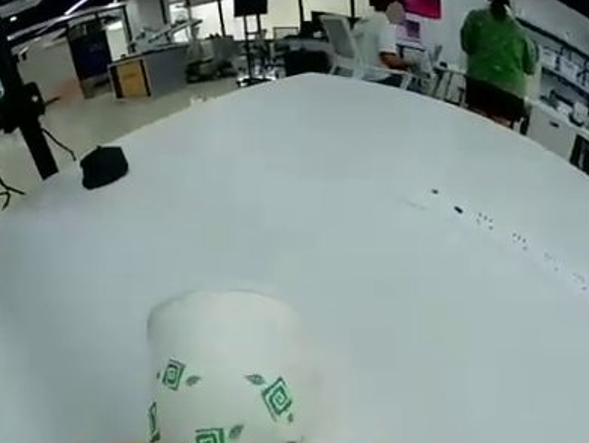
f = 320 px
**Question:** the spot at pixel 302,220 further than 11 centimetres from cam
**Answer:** yep

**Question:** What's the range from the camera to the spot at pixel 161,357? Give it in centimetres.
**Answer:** 9.5 centimetres

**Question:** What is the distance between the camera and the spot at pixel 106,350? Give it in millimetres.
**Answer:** 160 millimetres

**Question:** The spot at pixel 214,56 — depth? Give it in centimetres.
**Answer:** 452.3 centimetres

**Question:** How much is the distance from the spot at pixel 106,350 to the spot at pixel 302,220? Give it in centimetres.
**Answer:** 18.4 centimetres

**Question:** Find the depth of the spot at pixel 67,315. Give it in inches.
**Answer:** 7.1 inches

